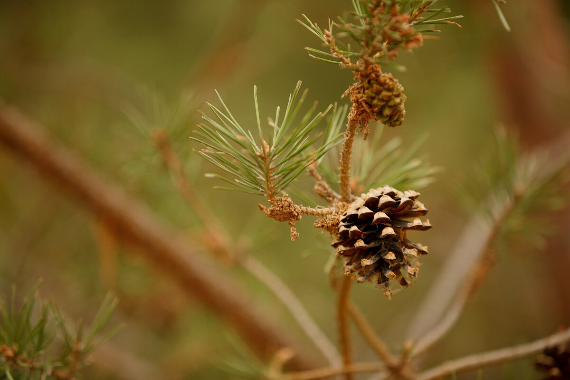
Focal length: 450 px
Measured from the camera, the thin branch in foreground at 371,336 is 21.1 cm away.
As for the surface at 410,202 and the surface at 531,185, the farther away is the surface at 531,185.
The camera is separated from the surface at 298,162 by 15.6 cm.
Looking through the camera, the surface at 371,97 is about 15.1 cm away.
